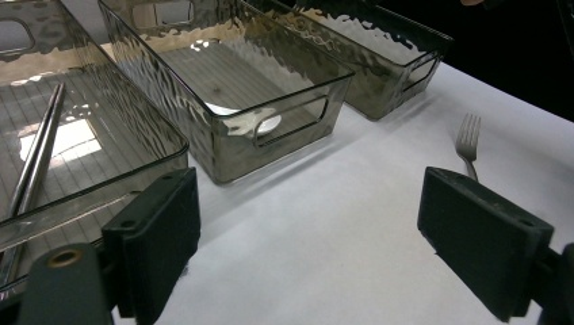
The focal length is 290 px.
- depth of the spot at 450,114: 16 in
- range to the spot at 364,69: 13 in
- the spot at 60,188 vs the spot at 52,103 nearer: The spot at 60,188
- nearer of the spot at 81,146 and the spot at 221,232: The spot at 221,232
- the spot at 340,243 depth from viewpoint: 9 in
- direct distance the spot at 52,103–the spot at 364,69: 13 in
